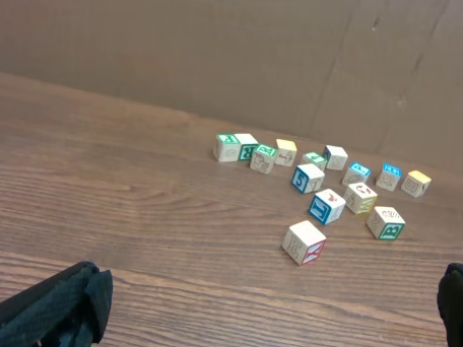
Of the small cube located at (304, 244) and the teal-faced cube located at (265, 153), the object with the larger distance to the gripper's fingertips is the teal-faced cube.
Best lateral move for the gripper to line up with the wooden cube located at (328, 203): right.
